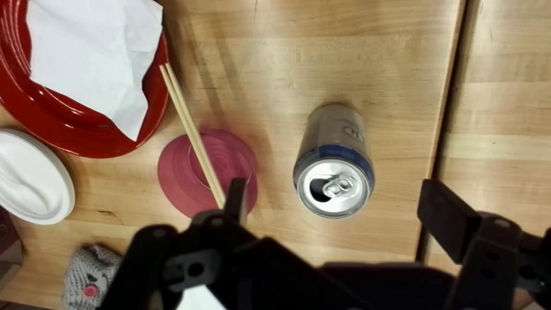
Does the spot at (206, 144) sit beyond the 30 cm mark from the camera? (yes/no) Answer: Yes.
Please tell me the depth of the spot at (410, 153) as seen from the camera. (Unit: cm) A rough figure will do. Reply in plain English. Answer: Roughly 34 cm.
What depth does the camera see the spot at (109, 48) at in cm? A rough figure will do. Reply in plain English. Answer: About 35 cm.
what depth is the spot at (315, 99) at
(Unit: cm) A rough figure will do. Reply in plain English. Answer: Estimated at 34 cm.
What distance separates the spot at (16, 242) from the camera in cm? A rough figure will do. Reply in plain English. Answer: The depth is 54 cm.
